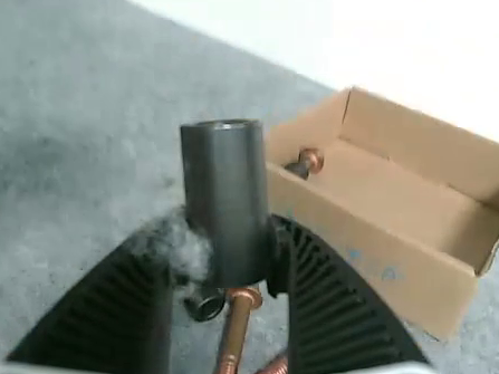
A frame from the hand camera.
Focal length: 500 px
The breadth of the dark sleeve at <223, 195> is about 0.8in.
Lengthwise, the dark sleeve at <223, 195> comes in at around 1.5in.
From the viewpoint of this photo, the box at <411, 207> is 14.4in away.
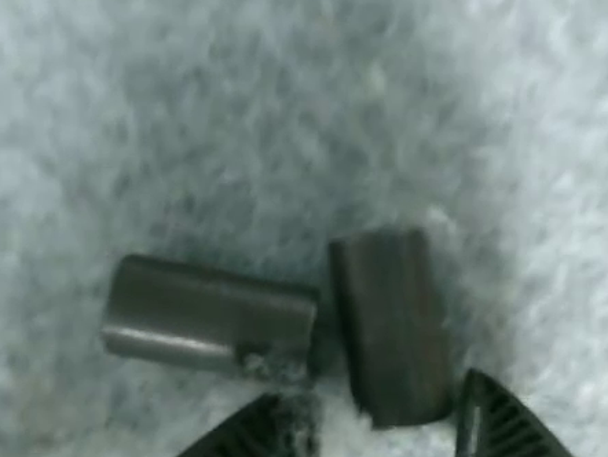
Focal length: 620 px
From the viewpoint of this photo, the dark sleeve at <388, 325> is 4.1in away.
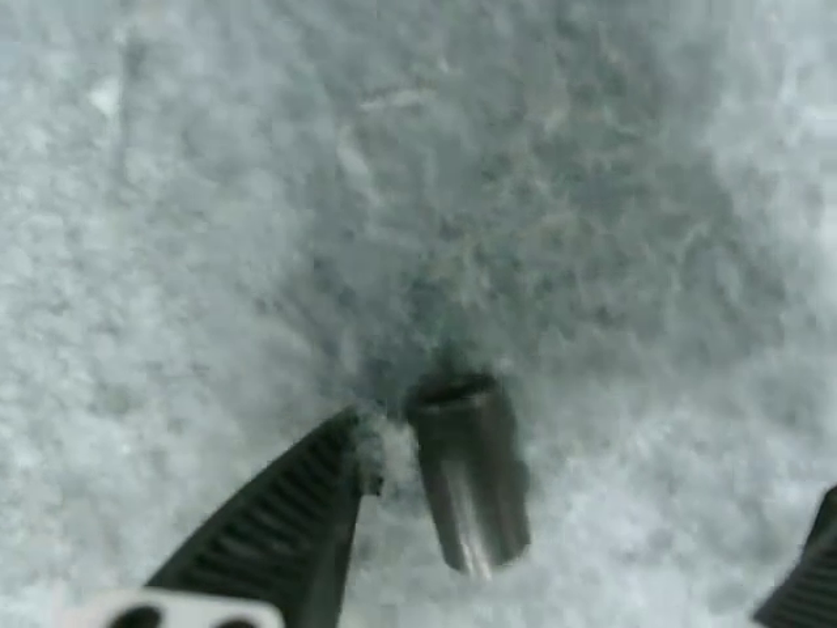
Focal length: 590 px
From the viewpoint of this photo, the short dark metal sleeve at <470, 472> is 4.7in away.
